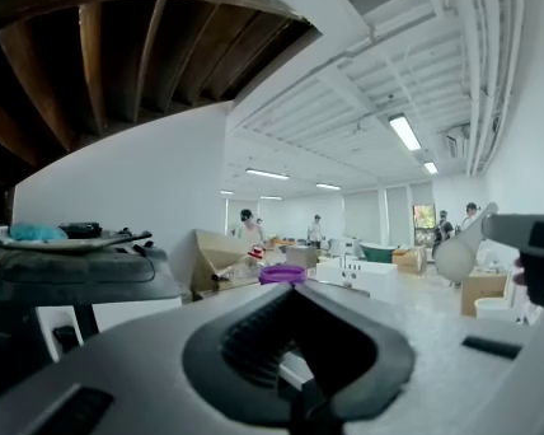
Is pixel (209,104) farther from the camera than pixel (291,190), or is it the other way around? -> pixel (291,190)
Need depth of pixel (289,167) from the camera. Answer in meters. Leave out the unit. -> 4.53
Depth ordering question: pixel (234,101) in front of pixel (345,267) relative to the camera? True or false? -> True
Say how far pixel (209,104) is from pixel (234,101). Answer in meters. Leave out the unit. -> 0.30
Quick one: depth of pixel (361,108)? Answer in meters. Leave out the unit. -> 1.73
